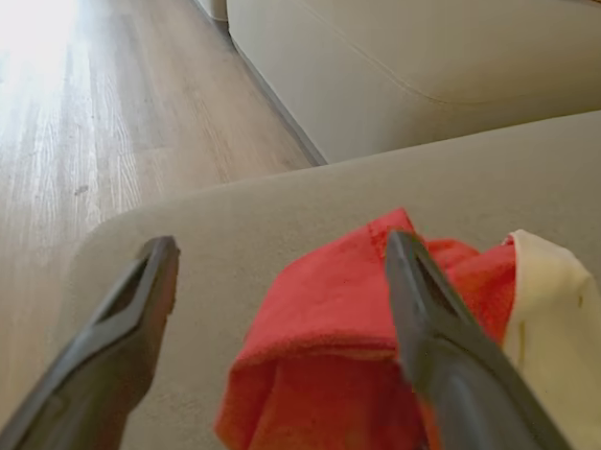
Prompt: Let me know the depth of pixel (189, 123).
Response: 1.28 m or so.

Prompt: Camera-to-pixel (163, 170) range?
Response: The camera is 1.13 m from pixel (163, 170).

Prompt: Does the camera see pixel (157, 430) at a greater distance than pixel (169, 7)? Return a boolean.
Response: False

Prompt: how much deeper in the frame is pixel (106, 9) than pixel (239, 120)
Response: Just about 0.73 m.

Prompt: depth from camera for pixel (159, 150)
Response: Its depth is about 1.19 m.

